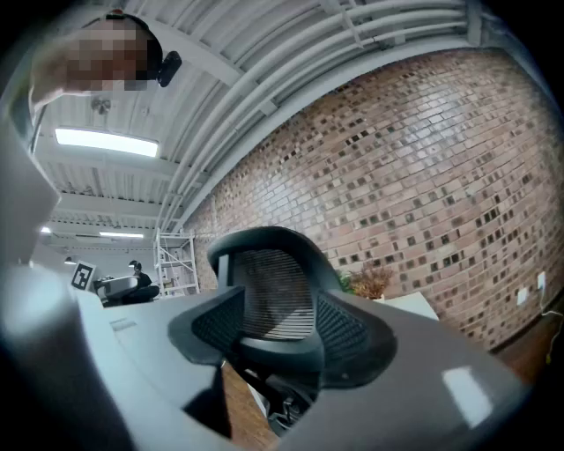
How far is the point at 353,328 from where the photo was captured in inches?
1.87
